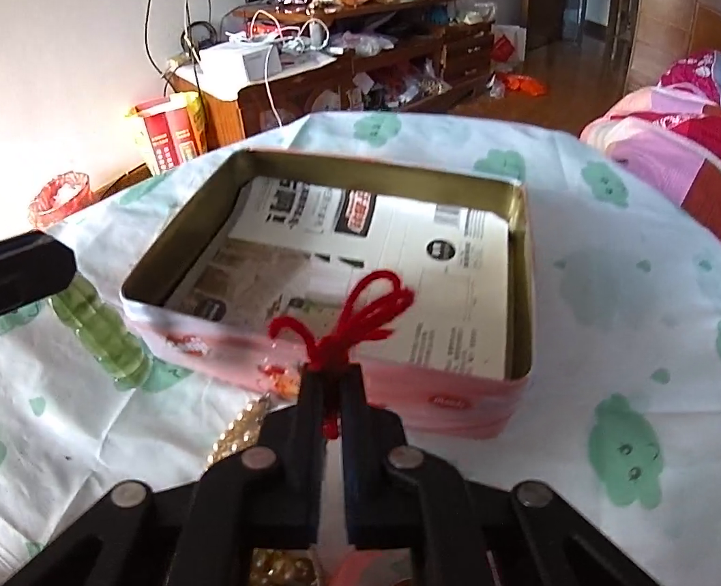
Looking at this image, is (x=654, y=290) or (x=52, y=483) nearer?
(x=52, y=483)

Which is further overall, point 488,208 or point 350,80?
point 350,80

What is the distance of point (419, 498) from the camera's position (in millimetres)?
71

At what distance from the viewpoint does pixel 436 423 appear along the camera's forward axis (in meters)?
0.177

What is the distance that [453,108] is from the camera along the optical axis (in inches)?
68.69

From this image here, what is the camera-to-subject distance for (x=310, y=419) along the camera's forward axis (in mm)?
91

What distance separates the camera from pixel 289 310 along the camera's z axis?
0.234m

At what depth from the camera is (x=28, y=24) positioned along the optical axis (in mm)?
758

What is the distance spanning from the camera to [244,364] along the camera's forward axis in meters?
0.184

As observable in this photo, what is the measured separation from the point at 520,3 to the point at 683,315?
10.299 ft

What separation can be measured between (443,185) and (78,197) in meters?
1.179

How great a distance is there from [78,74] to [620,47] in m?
4.293

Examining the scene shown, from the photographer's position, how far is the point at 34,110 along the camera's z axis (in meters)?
0.940

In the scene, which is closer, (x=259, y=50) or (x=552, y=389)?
(x=552, y=389)

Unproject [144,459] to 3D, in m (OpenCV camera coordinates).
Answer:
(-0.101, 0.082, 0.170)

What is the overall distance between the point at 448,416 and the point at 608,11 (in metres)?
4.931

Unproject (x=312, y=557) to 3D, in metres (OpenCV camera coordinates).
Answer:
(-0.015, 0.097, 0.130)

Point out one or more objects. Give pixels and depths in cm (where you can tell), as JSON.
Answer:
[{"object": "open pink tin box", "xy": [447, 398], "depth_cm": 16.1}, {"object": "red cord", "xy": [358, 309]}]
